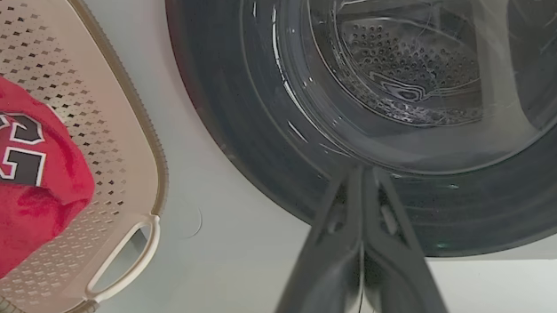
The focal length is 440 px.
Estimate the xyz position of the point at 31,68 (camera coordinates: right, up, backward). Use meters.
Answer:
(-0.228, 0.084, -0.452)

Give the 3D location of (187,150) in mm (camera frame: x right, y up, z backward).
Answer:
(-96, 6, -507)

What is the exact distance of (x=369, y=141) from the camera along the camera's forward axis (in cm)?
47.4

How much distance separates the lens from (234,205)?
0.538m

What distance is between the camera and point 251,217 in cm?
54.4

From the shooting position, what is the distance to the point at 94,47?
0.447 m

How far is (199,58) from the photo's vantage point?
41.0cm

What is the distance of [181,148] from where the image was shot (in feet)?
1.665

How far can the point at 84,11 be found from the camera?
428mm

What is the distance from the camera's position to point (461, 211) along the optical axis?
1.413 ft

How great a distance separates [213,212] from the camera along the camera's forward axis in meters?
0.553

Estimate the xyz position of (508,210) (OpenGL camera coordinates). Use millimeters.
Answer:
(233, -57, -410)
